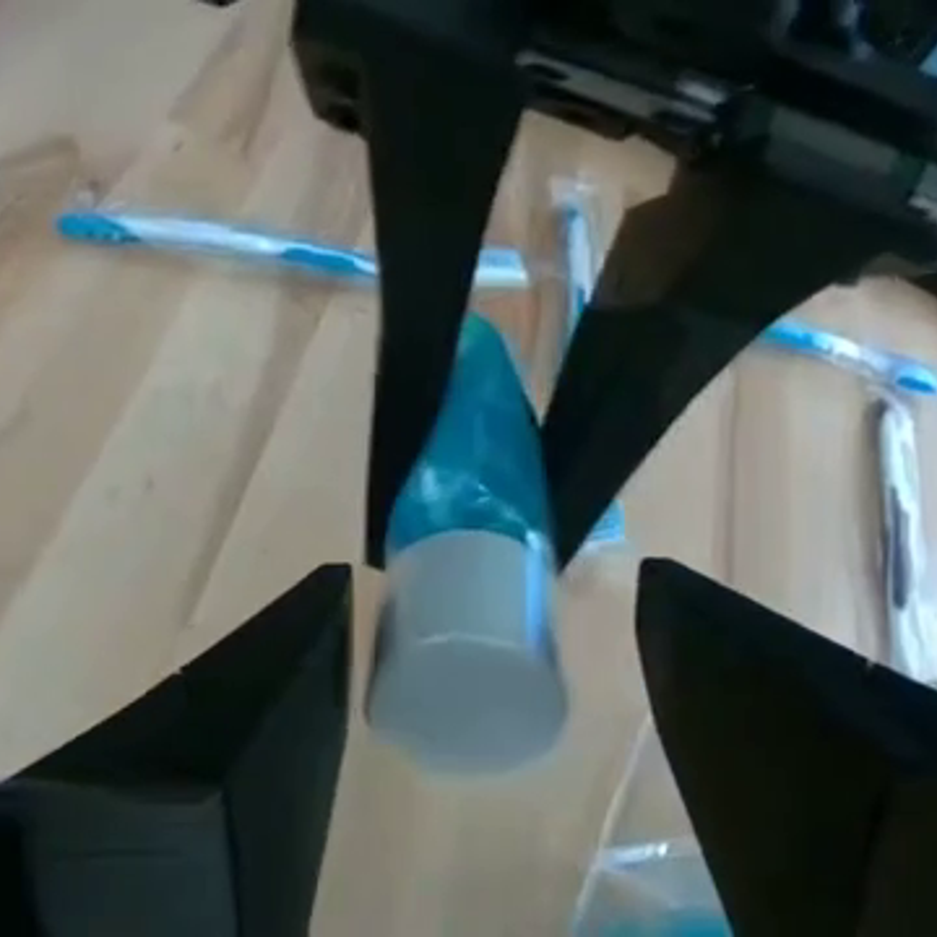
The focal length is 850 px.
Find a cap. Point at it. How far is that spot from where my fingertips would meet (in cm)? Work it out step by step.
Where the fingertips would meet: at (515, 605), depth ~ 10.9 cm
Cap: at (464, 638), depth ~ 9.0 cm
Forward = object depth - fingertip depth = 9.0 - 10.9 = -1.9 cm
Right of the fingertips ~ -0.7 cm
Down from the fingertips ~ 0.0 cm
Straight-line distance = sqrt(forward**2 + right**2 + down**2) = sqrt((-1.9)**2 + (-0.7)**2 + 0.0**2) = 2.0 cm
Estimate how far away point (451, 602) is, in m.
0.094
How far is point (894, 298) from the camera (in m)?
0.477
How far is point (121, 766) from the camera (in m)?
0.059
